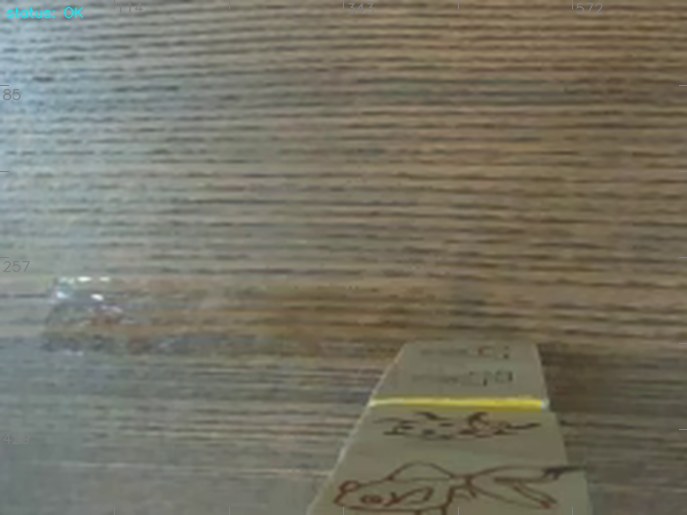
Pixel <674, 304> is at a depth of 200 millimeters.
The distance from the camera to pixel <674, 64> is 195 millimeters.
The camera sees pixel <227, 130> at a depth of 214 millimeters.
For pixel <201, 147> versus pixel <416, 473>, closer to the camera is pixel <416, 473>.
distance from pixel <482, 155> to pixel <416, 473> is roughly 107 millimeters
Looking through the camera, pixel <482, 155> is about 204 millimeters away.
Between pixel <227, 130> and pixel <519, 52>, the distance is 67 millimeters.
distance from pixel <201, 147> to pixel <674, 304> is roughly 112 millimeters
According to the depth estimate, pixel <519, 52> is 201 millimeters from the camera.
